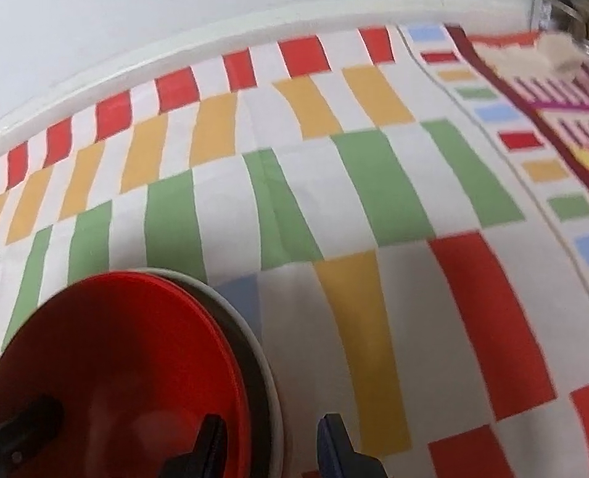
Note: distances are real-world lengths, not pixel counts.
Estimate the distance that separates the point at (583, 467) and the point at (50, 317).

24.0 cm

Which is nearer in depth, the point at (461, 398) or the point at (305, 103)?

The point at (461, 398)

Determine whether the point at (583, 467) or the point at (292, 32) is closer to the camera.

The point at (583, 467)

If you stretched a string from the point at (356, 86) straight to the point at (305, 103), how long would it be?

5.0 cm

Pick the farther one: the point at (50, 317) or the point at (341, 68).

The point at (341, 68)

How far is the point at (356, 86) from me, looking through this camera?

31.1 cm

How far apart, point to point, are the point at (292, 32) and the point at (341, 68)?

6.8 cm

